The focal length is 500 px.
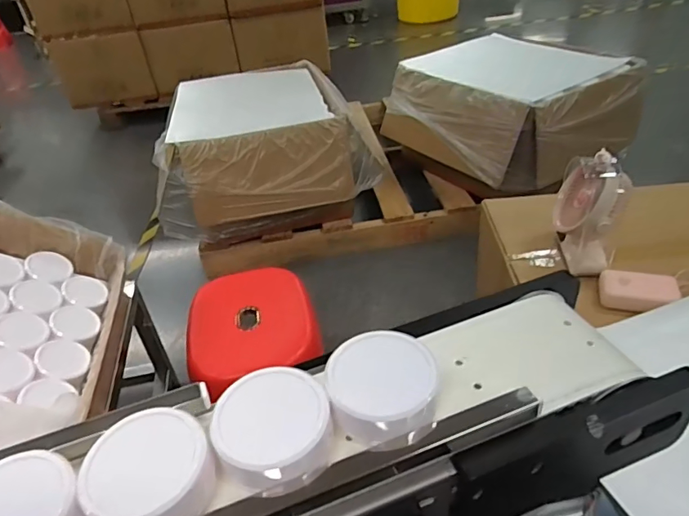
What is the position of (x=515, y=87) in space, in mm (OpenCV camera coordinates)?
(513, -513, 1515)

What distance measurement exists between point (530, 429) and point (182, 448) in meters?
0.23

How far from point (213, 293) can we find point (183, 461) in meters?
0.75

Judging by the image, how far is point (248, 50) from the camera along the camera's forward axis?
2467mm

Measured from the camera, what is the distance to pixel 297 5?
2.40 m

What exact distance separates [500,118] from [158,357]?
1.03 m

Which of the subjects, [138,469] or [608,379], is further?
[608,379]

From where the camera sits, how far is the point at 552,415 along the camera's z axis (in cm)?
34.5

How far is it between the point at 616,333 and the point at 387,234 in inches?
35.99

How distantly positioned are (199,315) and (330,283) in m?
0.48

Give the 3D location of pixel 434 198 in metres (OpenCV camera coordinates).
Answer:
(0.304, -0.201, 1.700)

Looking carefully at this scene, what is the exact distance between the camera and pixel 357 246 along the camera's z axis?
146.3 cm

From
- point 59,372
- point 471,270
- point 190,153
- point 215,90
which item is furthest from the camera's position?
point 215,90

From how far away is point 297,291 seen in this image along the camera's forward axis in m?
1.04

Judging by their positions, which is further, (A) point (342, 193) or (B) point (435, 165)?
(B) point (435, 165)

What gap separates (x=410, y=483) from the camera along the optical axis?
0.32 metres

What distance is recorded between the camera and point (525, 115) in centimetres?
127.0

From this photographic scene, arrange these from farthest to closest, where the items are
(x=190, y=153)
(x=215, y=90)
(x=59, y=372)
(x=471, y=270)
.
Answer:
(x=215, y=90), (x=190, y=153), (x=471, y=270), (x=59, y=372)

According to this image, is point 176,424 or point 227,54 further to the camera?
point 227,54

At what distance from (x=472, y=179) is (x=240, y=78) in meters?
0.84

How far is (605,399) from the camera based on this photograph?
0.35 m

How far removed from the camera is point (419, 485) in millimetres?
318

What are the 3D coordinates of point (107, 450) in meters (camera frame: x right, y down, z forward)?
(-0.147, 0.120, 0.306)
